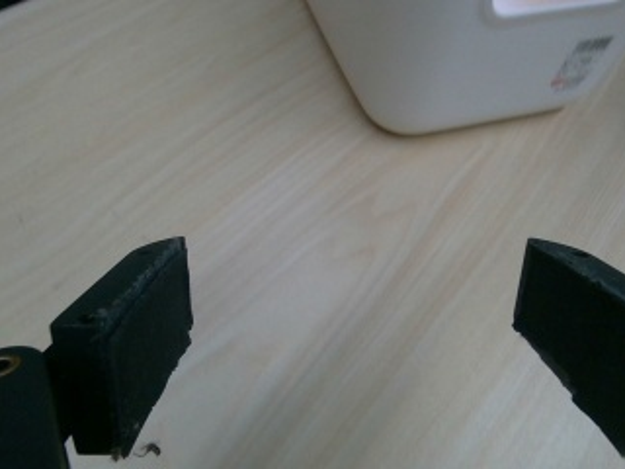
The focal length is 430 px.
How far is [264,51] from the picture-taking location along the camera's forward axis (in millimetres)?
326

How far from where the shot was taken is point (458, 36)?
211 mm

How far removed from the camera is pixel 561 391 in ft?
0.65

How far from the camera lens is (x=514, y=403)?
194 millimetres

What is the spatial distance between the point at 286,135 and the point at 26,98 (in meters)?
0.18

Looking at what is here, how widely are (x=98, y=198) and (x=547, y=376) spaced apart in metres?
0.26

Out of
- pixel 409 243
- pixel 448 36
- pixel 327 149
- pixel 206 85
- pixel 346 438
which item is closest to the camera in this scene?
pixel 346 438

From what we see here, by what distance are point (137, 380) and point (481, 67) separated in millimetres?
233

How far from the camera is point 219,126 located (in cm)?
28.3

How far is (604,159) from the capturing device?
0.28 m

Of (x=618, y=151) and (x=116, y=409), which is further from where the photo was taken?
(x=618, y=151)

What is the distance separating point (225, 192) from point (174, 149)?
0.162ft

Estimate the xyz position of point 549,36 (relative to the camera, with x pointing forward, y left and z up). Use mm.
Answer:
(225, -128, 107)

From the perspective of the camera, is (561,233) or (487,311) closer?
(487,311)

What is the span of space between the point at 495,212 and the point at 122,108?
0.25 metres

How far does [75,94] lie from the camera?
0.30 meters

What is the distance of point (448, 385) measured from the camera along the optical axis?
0.649 ft

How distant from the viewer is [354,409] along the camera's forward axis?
0.628 feet

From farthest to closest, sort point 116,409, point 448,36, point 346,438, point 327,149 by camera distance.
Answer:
point 327,149 → point 448,36 → point 346,438 → point 116,409

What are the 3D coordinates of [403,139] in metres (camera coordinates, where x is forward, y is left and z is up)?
(0.280, -0.060, 0.063)

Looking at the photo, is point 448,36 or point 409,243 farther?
point 409,243

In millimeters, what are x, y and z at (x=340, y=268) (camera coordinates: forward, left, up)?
(229, -15, -18)

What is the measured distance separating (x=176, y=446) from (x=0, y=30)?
1.148 ft
